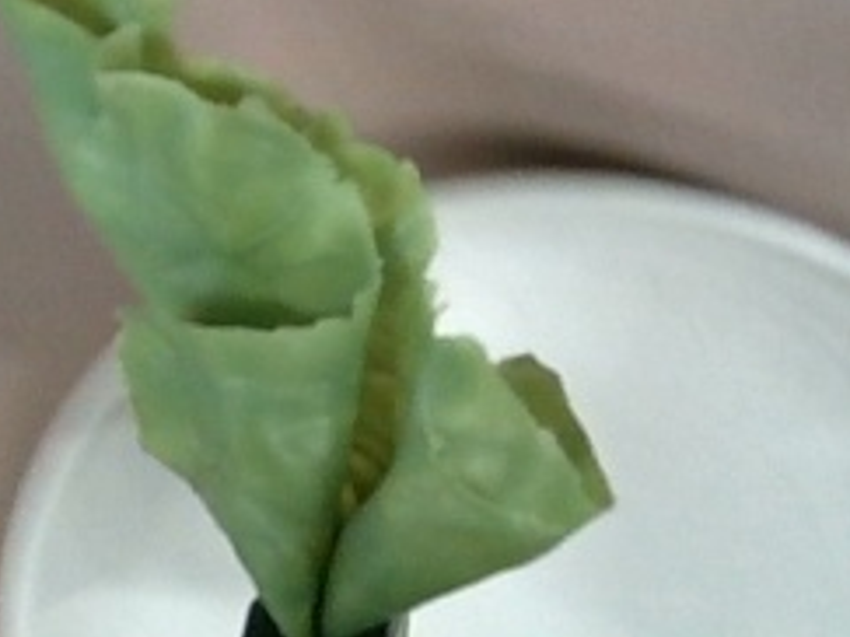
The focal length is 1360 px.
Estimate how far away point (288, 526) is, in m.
0.138
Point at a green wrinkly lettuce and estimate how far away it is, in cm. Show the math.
Location: (376, 463)
Endpoints: (119, 358), (403, 165)
Apparent size = √((403 − 119)² + (358 − 165)²) = 343 px
Real size ≈ 3.6 cm
Depth = focal length × real size / apparent size = 1360 × 3.6 / 343 = 14.3 cm
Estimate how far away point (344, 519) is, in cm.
14.1
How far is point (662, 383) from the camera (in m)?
0.237
